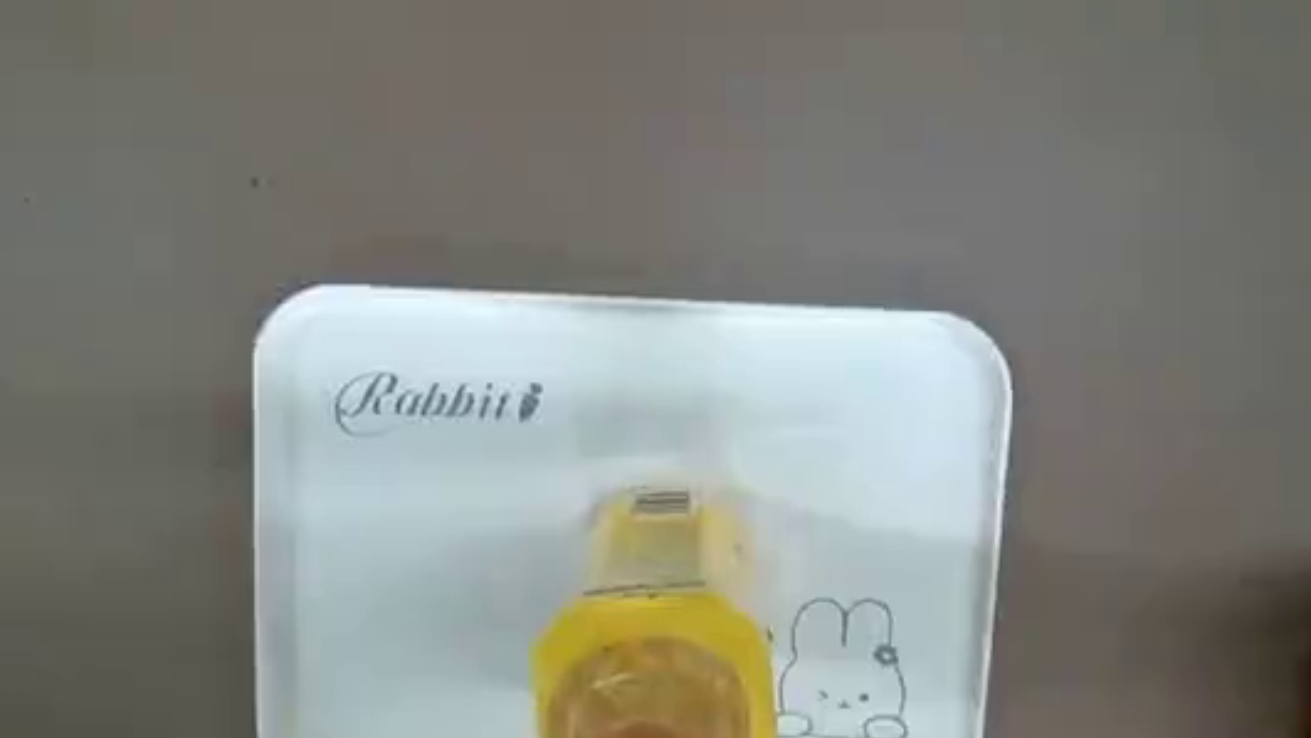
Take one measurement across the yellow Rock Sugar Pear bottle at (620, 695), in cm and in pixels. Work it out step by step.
True size ≈ 5.9 cm
Edge pixels: (535, 704), (773, 681)
Size in the image = √((773 - 535)² + (704 - 681)²) = 239 px
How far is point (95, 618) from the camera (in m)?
0.41
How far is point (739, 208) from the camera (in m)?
0.39
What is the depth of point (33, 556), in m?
0.41
